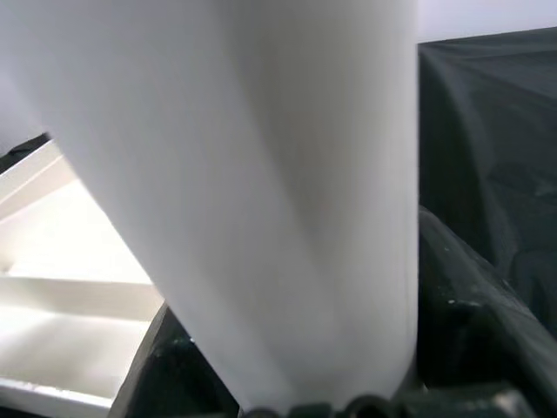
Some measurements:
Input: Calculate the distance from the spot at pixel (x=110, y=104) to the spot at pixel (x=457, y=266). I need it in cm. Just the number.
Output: 6.1
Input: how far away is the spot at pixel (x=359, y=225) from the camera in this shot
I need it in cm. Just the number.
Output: 5.8
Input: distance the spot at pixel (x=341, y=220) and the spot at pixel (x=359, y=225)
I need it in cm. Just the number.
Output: 0.4
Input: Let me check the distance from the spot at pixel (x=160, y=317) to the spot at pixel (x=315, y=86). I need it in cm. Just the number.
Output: 5.1
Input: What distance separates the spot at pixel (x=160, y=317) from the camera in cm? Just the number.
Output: 6.8
